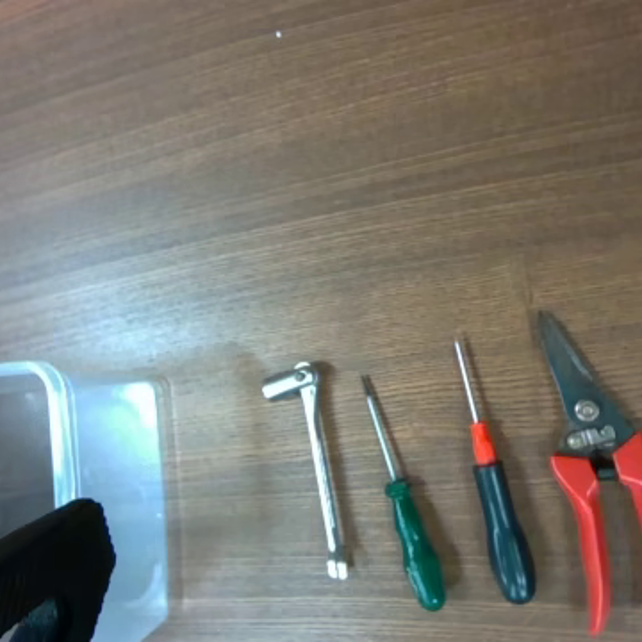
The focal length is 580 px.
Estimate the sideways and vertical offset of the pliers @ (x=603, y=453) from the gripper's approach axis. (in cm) 11.2 cm to the right and 12.1 cm down
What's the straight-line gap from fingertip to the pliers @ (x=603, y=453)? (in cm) approximately 24.3 cm
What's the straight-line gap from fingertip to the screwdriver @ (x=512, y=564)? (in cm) approximately 24.3 cm
